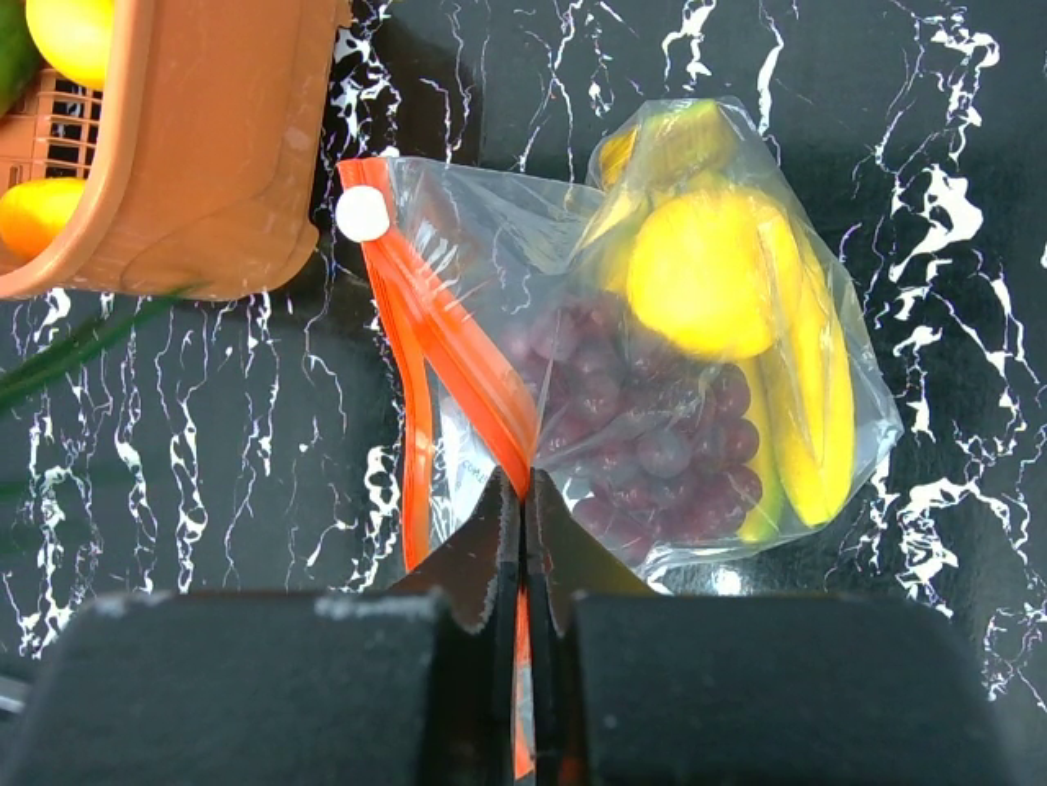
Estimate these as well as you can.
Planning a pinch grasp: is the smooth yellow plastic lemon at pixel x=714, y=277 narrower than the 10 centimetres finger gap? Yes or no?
Yes.

